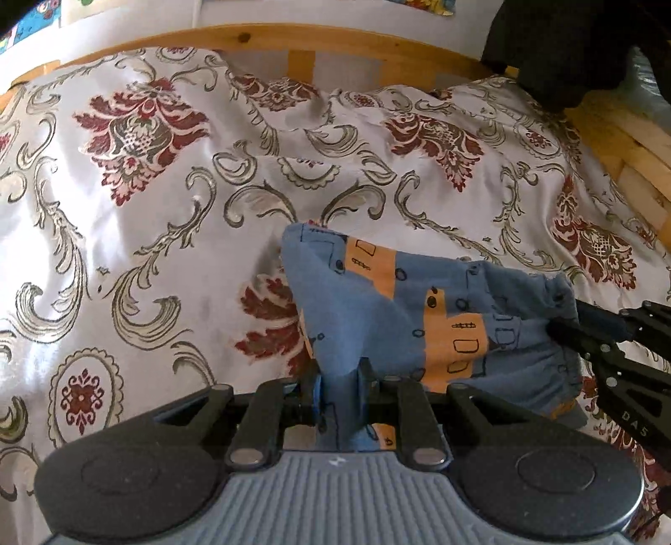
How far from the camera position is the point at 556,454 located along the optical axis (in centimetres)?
5.0

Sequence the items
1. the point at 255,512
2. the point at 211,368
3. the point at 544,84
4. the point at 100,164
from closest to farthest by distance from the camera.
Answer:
1. the point at 255,512
2. the point at 211,368
3. the point at 100,164
4. the point at 544,84

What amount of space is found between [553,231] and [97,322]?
1.622ft

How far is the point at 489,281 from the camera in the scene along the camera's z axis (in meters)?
0.195

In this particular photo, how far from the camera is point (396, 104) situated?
1.573 ft

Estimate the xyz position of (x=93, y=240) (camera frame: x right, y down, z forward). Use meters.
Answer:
(-0.215, -0.044, 0.209)

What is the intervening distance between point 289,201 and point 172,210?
115mm

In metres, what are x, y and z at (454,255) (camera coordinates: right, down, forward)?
(0.120, -0.036, 0.304)

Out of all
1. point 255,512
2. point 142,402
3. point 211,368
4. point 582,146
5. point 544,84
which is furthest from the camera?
point 582,146

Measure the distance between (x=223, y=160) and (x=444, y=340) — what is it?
0.254 meters

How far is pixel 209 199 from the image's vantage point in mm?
262

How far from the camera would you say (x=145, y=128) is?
10.15 inches

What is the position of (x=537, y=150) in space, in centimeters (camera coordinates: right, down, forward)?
(29.3, -20.6, 35.4)

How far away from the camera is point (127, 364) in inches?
6.75

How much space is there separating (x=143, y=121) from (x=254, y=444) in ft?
1.167

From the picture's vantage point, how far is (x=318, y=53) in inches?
17.91

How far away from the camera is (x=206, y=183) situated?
258 millimetres

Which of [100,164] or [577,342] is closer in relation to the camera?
[577,342]

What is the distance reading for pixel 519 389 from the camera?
0.546 ft

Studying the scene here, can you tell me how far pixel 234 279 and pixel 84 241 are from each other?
0.476ft

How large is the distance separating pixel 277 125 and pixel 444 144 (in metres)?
0.217

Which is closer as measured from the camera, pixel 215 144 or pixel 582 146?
pixel 215 144

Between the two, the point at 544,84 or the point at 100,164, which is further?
the point at 544,84
